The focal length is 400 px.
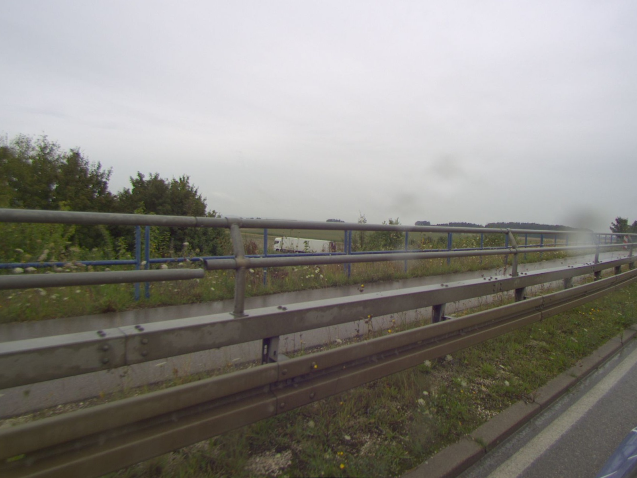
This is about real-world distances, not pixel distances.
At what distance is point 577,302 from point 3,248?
12.9 m

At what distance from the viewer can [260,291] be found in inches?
266

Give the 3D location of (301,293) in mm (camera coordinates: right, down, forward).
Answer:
(-299, 939, 7109)

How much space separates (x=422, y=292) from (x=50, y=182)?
73.5 feet

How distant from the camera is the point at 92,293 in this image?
5219 millimetres

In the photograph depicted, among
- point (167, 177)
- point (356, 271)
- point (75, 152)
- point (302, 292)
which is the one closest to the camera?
point (302, 292)

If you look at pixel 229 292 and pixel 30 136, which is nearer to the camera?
pixel 229 292

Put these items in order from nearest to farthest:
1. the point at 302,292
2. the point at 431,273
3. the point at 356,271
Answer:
the point at 302,292, the point at 356,271, the point at 431,273

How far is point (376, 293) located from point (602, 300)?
4103mm

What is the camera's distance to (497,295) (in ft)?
19.8

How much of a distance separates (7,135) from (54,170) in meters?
3.50

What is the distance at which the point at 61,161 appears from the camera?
70.0 feet

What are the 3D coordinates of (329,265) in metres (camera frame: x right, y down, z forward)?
(0.25, 0.56, 8.80)

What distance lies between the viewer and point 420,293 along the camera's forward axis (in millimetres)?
6872

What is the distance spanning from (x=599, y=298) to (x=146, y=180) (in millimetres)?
24107

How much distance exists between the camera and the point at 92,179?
21.9m

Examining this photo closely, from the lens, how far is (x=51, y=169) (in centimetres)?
2129

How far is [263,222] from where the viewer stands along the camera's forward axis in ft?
22.8

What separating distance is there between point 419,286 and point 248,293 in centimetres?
342

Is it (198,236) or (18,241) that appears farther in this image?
(198,236)

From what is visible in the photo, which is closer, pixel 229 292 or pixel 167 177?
pixel 229 292

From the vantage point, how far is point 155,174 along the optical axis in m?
24.6

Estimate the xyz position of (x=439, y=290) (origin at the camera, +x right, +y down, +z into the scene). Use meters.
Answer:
(2.29, 0.94, 7.42)
